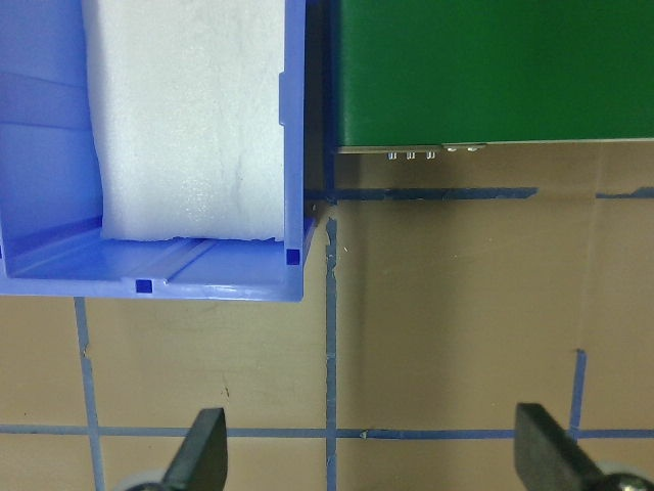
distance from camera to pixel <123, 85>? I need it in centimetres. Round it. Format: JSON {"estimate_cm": 38}
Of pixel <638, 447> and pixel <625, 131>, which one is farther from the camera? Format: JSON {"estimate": "pixel <638, 447>"}
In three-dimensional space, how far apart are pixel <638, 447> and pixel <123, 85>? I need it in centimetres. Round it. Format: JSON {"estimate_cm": 58}
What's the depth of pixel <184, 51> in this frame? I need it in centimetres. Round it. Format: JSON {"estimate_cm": 37}
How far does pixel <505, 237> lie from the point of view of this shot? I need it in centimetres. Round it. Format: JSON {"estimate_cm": 43}
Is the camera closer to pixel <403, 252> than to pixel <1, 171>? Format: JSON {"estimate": false}
